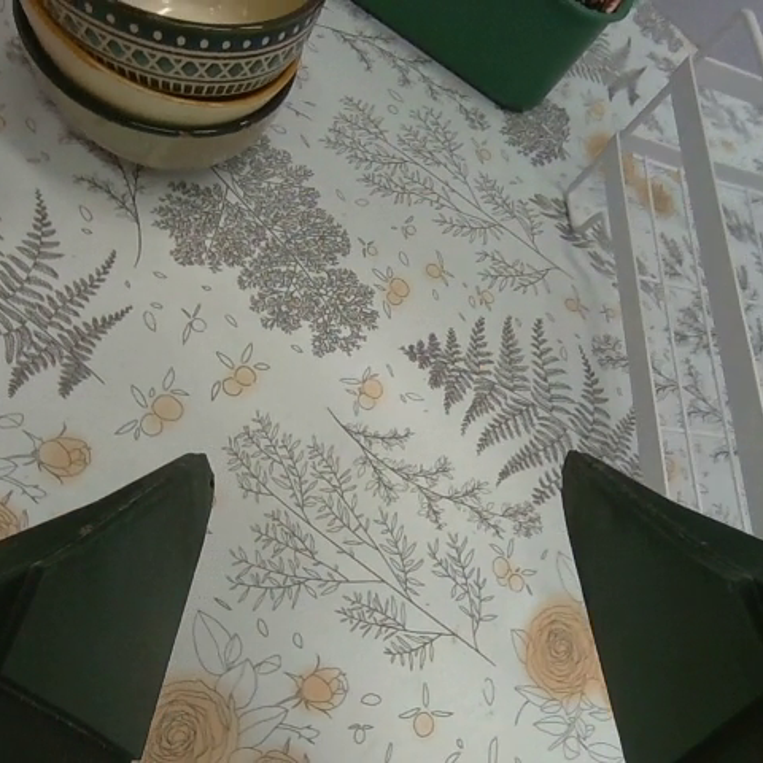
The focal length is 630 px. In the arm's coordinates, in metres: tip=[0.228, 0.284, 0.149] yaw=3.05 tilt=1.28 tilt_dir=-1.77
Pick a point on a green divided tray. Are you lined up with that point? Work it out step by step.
Green divided tray: pixel (512, 48)
Where the gripper would land if lowered straight down: (288, 544)
Error right in the picture ≈ 0.104 m
Error up in the picture ≈ 0.279 m
Picture right, in the arm's axes = (cos(yaw), sin(yaw)) = (cos(3.05), sin(3.05)) = (-0.996, 0.091)
Picture up, in the arm's axes = (-sin(yaw), cos(yaw)) = (-0.091, -0.996)
Move = error right * picture right + error up * picture up = 0.104 * (-0.996, 0.091) + 0.279 * (-0.091, -0.996) = (-0.129, -0.268) m
New position = tip + move = (0.228, 0.284) + (-0.129, -0.268) = (0.099, 0.016) m
Distance to move = sqrt((-0.129)^2 + (-0.268)^2) = 0.297 m
Lined up (within 0.02 m)? 0.297 >= 0.02, so no
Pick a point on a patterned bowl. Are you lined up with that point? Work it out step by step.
Patterned bowl: pixel (194, 48)
Where the gripper would land if lowered straight down: (288, 544)
Error right in the picture ≈ -0.060 m
Error up in the picture ≈ 0.146 m
Picture right, in the arm's axes = (cos(yaw), sin(yaw)) = (cos(3.05), sin(3.05)) = (-0.996, 0.091)
Picture up, in the arm's axes = (-sin(yaw), cos(yaw)) = (-0.091, -0.996)
Move = error right * picture right + error up * picture up = -0.060 * (-0.996, 0.091) + 0.146 * (-0.091, -0.996) = (0.046, -0.151) m
New position = tip + move = (0.228, 0.284) + (0.046, -0.151) = (0.274, 0.133) m
Distance to move = sqrt(0.046^2 + (-0.151)^2) = 0.158 m
Lined up (within 0.02 m)? 0.158 >= 0.02, so no
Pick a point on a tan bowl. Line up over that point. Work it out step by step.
Tan bowl: pixel (156, 107)
Where the gripper would land if lowered straight down: (288, 544)
Error right in the picture ≈ -0.073 m
Error up in the picture ≈ 0.146 m
Picture right, in the arm's axes = (cos(yaw), sin(yaw)) = (cos(3.05), sin(3.05)) = (-0.996, 0.091)
Picture up, in the arm's axes = (-sin(yaw), cos(yaw)) = (-0.091, -0.996)
Move = error right * picture right + error up * picture up = -0.073 * (-0.996, 0.091) + 0.146 * (-0.091, -0.996) = (0.059, -0.152) m
New position = tip + move = (0.228, 0.284) + (0.059, -0.152) = (0.287, 0.132) m
Distance to move = sqrt(0.059^2 + (-0.152)^2) = 0.163 m
Lined up already (within 0.02 m)? 0.163 >= 0.02, so no
